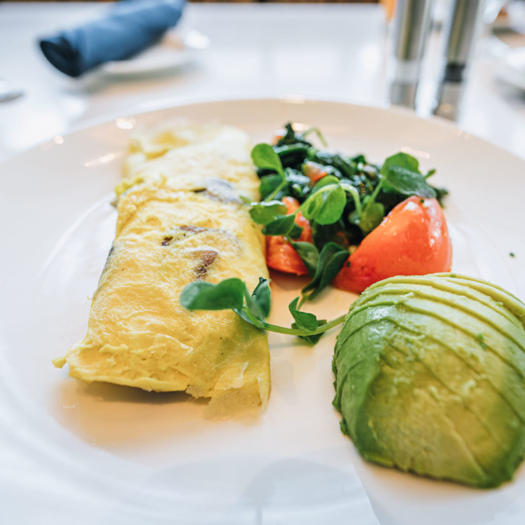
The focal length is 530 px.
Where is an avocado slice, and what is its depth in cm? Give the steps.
Pixel: (439, 377)
Opposite edges: (360, 296), (521, 461)
Size in the image = sqrt((521 - 360)^2 + (461 - 296)^2) = 231 px
True size ≈ 7.6 cm
Distance = focal length * true size / size in the image = 530 * 7.6 / 231 = 17.4 cm
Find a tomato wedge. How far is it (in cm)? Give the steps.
Pixel: (400, 246)
Opposite edges: (335, 285), (445, 219)
Size in the image = sqrt((445 - 335)^2 + (285 - 219)^2) = 128 px
True size ≈ 5.7 cm
Distance = focal length * true size / size in the image = 530 * 5.7 / 128 = 23.6 cm
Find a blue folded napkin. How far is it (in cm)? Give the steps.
Pixel: (115, 33)
Opposite edges: (49, 61), (185, 1)
Size in the image = sqrt((185 - 49)^2 + (61 - 1)^2) = 149 px
True size ≈ 12.4 cm
Distance = focal length * true size / size in the image = 530 * 12.4 / 149 = 44.1 cm
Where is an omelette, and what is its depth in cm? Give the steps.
Pixel: (170, 258)
Opposite edges: (170, 389), (189, 123)
Size in the image = sqrt((189 - 170)^2 + (389 - 123)^2) = 267 px
True size ≈ 11.3 cm
Distance = focal length * true size / size in the image = 530 * 11.3 / 267 = 22.4 cm
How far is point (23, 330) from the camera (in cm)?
20.9
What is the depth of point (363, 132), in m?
0.34
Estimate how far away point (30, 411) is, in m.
0.18
